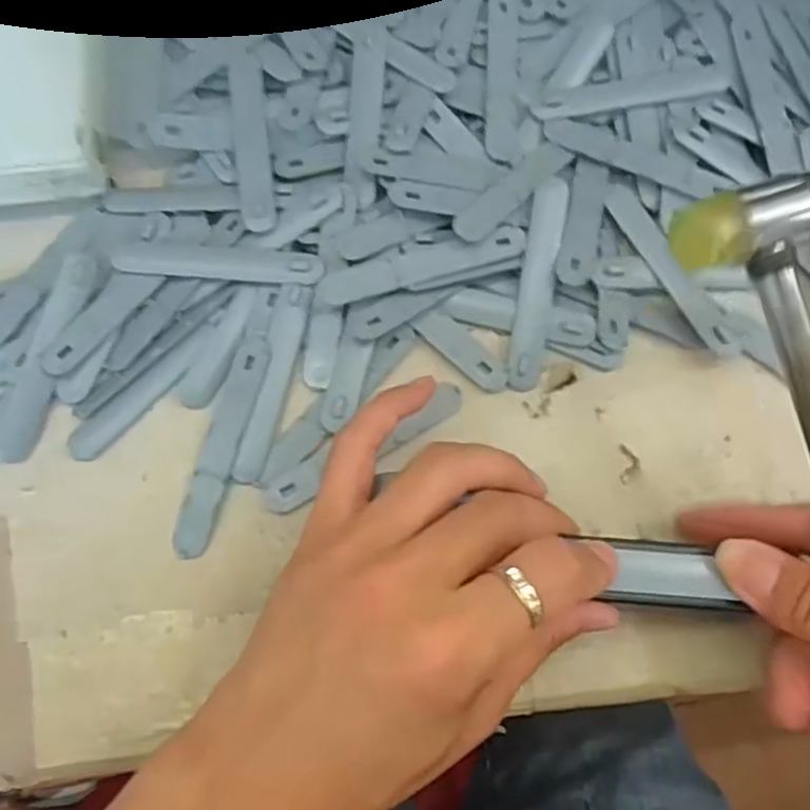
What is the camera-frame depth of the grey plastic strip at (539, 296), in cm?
32.4
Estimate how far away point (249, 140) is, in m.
0.34
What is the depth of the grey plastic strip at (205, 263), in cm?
32.8
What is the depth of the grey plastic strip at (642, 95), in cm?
34.9
